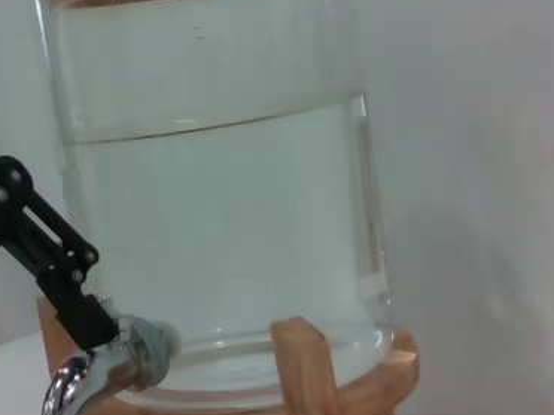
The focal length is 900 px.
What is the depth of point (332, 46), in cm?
39.0
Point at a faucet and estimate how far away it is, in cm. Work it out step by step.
Position in the image: (133, 362)
Edge pixels: (42, 407), (172, 329)
Size in pixels = √((172 - 42)² + (407 - 329)²) = 152 px
Real size ≈ 6.5 cm
Distance from the camera = focal length × real size / size in pixels = 900 × 6.5 / 152 = 38.5 cm
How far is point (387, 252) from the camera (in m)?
0.572
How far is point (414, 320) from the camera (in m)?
0.567
